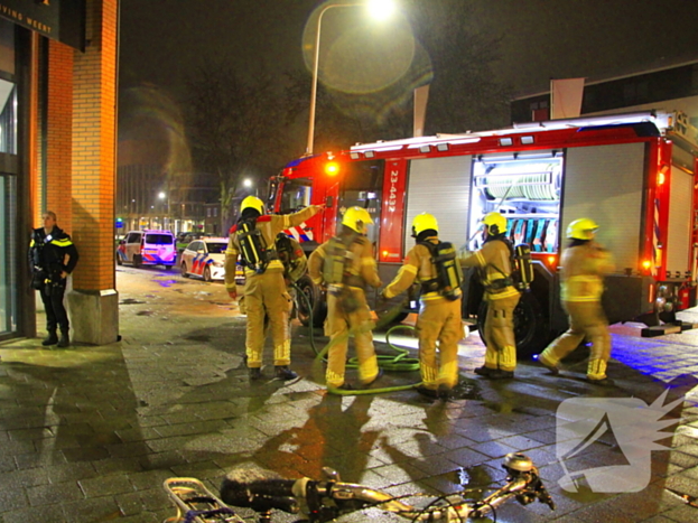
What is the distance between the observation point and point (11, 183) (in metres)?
7.86

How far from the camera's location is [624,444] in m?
4.75

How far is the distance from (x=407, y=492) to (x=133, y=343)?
5767 millimetres

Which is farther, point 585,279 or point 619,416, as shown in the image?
point 585,279

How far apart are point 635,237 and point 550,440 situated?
11.6ft

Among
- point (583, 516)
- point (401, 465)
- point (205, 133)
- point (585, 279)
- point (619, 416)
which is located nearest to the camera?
point (583, 516)

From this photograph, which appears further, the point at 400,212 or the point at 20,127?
the point at 400,212

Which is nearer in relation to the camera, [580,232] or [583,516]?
[583,516]

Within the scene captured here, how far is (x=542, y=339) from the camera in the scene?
797 cm

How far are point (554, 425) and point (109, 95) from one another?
6.97 metres

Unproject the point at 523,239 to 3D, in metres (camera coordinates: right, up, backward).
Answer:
(2.51, 0.32, -8.48)

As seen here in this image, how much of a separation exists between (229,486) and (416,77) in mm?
23899

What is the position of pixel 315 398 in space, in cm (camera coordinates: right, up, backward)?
(-34, -136, -584)

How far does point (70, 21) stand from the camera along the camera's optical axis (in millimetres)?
7609

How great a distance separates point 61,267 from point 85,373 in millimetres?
1883

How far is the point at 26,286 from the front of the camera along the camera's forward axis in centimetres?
796

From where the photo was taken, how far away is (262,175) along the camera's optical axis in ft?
122

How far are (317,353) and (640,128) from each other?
4.89 metres

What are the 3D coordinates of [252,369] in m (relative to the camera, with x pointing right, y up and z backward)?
(-1.07, -1.19, -6.47)

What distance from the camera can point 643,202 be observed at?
719cm

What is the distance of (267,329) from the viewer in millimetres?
6576

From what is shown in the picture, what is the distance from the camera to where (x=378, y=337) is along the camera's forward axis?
971 cm

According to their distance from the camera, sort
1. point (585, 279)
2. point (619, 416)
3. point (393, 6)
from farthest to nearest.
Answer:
1. point (393, 6)
2. point (585, 279)
3. point (619, 416)
